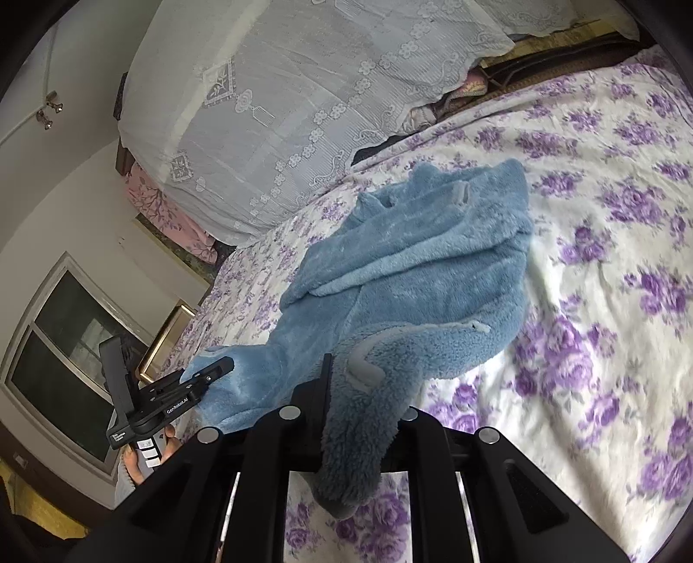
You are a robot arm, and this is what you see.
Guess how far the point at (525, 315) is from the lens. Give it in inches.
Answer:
6.0in
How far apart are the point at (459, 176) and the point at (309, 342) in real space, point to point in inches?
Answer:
10.7in
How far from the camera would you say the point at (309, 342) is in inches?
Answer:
11.9in
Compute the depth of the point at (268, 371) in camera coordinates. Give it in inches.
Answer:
11.4in
